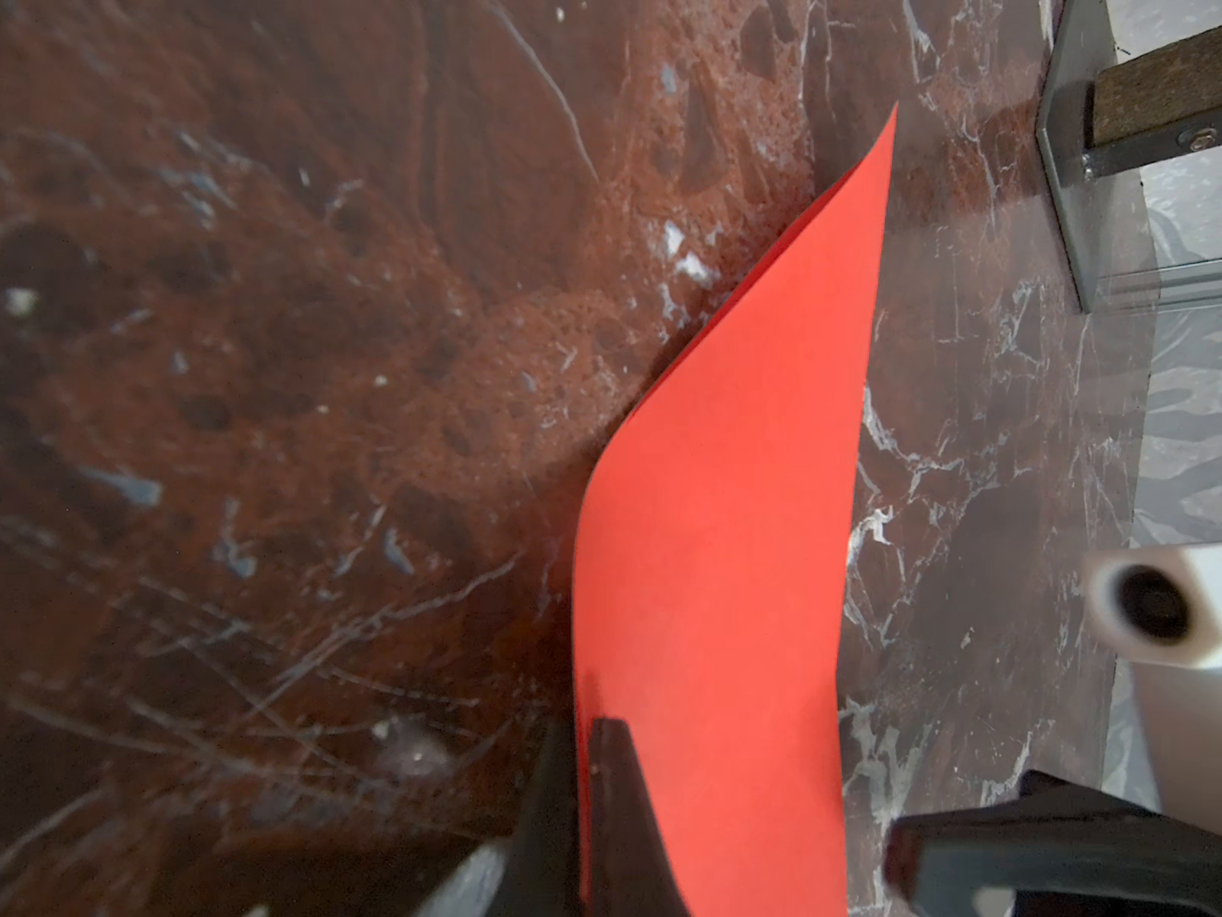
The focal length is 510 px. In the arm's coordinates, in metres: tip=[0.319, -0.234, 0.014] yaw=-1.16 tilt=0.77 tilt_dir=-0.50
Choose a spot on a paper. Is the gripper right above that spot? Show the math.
Paper: at (716, 510)
Going straight down, the gripper lands at: (569, 730)
Error right in the picture ≈ 0.035 m
Error up in the picture ≈ 0.038 m
Picture right, in the arm's axes = (cos(yaw), sin(yaw)) = (cos(-1.16), sin(-1.16)) = (0.399, -0.917)
Picture up, in the arm's axes = (-sin(yaw), cos(yaw)) = (0.917, 0.399)
Move = error right × picture right + error up × picture up = 0.035 × (0.399, -0.917) + 0.038 × (0.917, 0.399) = (0.049, -0.017) m
Target = tip + move = (0.319, -0.234) + (0.049, -0.017) = (0.368, -0.251) m
Distance to move = √(0.049² + (-0.017)²) = 0.052 m
Lined up (within 0.02 m)? 0.052 ≥ 0.02, so no
